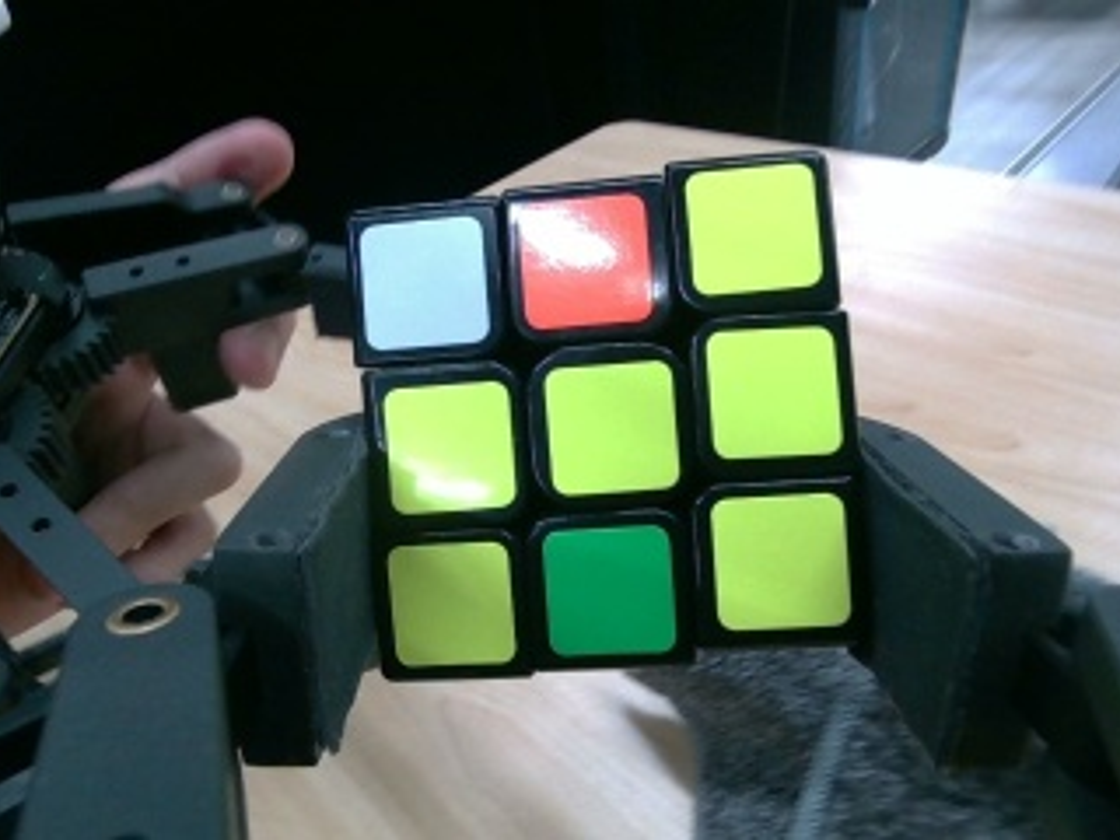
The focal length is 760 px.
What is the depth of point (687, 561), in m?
0.091
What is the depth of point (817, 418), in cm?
9.0
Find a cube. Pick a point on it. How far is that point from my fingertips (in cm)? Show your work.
Where the fingertips would meet: pixel (600, 463), depth ≈ 11.2 cm
Cube: pixel (607, 421), depth ≈ 9.1 cm
Ahead = object depth - fingertip depth = 9.1 - 11.2 = -2.1 cm
Right of the fingertips ≈ -0.1 cm
Down from the fingertips ≈ -0.6 cm
Straight-line distance = √(ahead² + right² + down²) = √((-2.1)² + (-0.1)² + (-0.6)²) = 2.2 cm
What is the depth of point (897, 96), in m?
1.678
